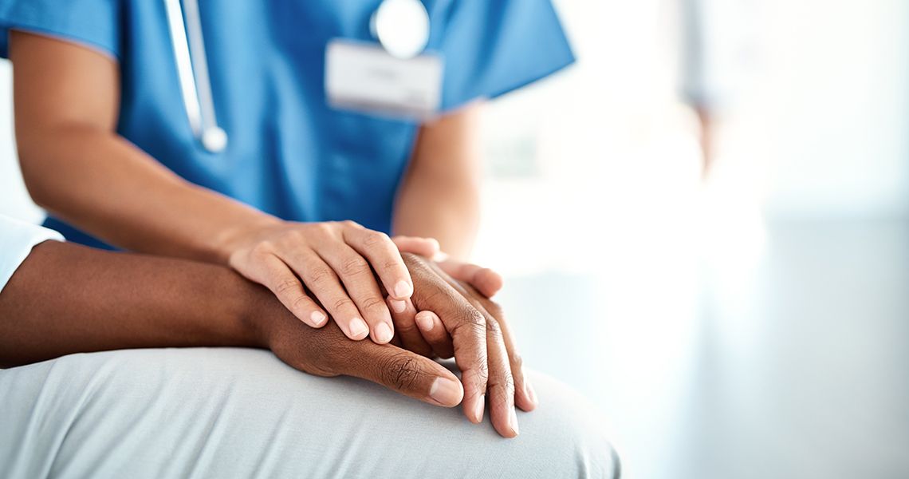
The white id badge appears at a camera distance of 841 millimetres.
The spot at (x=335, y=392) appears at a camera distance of 554 millimetres.
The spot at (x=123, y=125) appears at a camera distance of 772 millimetres.
